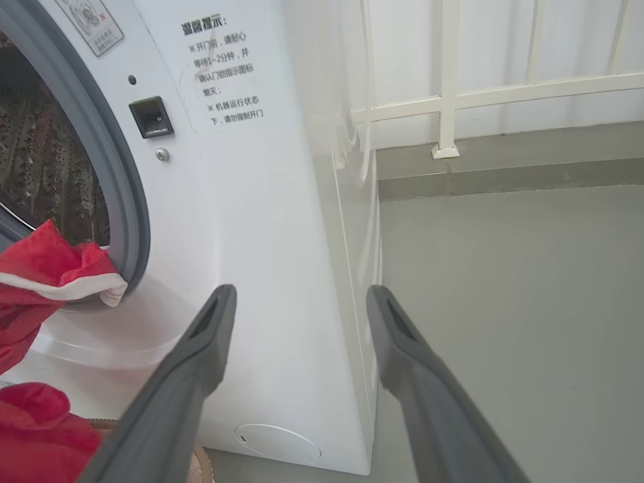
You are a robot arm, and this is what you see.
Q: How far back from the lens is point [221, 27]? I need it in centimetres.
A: approximately 13.0 centimetres
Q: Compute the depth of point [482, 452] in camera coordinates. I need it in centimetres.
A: approximately 5.7 centimetres
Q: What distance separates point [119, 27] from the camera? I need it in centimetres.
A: approximately 15.2 centimetres
